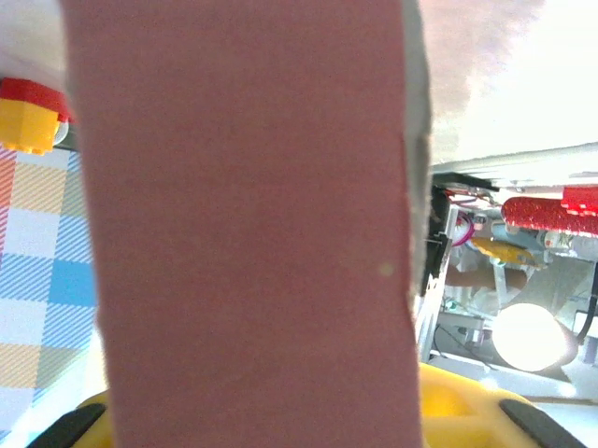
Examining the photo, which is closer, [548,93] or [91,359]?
[548,93]

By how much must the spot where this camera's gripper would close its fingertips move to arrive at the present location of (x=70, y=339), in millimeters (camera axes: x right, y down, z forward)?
(-451, 194, 637)

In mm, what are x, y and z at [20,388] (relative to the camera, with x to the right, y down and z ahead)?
(-541, 322, 717)

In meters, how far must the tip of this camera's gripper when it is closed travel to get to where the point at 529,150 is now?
0.26

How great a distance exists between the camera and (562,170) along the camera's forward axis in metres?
0.30

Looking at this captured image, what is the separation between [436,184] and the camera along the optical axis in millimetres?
468

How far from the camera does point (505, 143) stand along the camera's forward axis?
25.7 centimetres

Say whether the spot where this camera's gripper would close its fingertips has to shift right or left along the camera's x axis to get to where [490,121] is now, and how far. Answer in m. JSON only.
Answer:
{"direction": "right", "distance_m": 0.115}

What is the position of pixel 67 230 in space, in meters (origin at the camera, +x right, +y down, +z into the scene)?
(-0.444, 0.009, 0.712)

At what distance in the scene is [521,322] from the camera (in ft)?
2.51

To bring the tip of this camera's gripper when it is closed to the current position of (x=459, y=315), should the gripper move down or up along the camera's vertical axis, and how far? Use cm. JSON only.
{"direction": "down", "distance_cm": 21.8}

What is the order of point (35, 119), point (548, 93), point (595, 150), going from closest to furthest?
point (548, 93)
point (595, 150)
point (35, 119)

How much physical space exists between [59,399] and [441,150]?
0.84 m

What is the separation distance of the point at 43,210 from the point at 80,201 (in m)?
0.07

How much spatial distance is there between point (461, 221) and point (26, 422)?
3.366 ft

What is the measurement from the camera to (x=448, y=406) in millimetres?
69

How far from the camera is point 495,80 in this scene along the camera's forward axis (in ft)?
0.53

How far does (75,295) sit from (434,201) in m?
0.69

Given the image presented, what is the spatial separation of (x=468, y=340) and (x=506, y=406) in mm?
1087

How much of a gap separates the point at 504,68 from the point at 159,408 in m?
0.17

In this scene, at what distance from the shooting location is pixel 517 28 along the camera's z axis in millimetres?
120

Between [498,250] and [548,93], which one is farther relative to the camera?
[498,250]

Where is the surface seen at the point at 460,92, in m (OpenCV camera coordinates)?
(0.083, -0.066, 0.182)

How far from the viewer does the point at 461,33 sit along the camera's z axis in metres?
0.13

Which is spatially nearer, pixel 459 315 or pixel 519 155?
pixel 519 155

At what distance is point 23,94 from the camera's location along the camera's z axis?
0.32 meters

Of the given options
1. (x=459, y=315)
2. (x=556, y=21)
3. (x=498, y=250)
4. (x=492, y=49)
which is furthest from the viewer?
(x=459, y=315)
